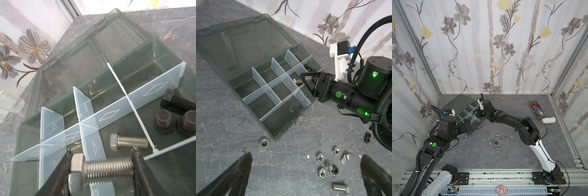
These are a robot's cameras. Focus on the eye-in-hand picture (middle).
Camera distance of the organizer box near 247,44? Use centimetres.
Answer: The depth is 41.7 centimetres.
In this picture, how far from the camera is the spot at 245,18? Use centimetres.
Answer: Depth: 44.6 centimetres.
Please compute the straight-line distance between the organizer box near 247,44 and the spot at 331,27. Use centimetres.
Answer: 39.3 centimetres
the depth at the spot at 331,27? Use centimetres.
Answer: I'd estimate 52.1 centimetres.
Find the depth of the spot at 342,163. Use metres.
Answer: 0.367 metres from the camera.
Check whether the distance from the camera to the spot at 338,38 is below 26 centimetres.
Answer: no
